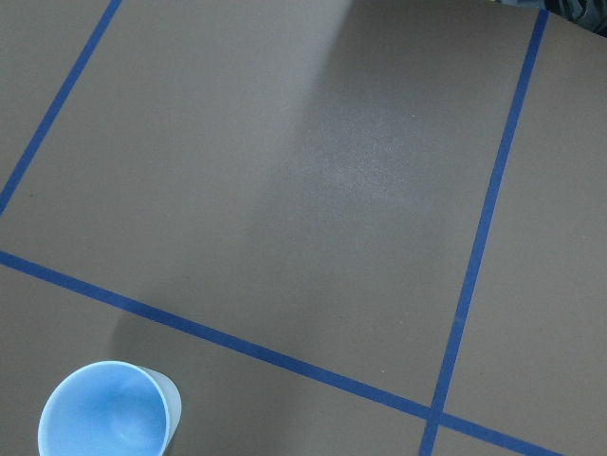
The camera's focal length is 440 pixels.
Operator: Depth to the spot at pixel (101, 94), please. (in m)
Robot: 0.40 m or so.
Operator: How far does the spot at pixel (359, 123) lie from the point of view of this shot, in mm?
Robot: About 407 mm from the camera.
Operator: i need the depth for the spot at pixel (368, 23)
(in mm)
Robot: Looks like 433 mm.
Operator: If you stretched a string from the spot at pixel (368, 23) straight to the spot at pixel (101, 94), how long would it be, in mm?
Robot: I'd say 264 mm.
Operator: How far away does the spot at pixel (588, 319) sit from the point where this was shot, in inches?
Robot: Around 15 in.
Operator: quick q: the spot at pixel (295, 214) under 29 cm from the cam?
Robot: no
